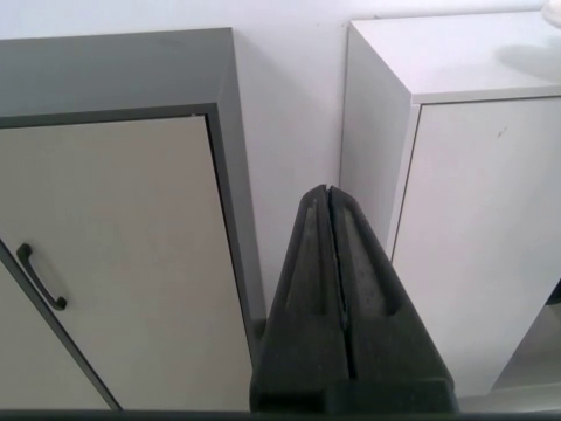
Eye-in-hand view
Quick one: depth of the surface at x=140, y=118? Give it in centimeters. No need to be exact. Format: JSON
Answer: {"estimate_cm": 34}
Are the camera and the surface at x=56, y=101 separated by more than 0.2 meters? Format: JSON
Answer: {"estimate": true}
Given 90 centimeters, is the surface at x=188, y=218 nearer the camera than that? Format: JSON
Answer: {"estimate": true}
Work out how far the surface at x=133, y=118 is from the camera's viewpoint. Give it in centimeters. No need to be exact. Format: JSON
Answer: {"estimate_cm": 34}
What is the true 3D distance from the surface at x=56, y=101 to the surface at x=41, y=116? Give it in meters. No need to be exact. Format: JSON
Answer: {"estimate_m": 0.03}
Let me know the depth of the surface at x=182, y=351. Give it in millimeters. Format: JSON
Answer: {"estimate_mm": 567}
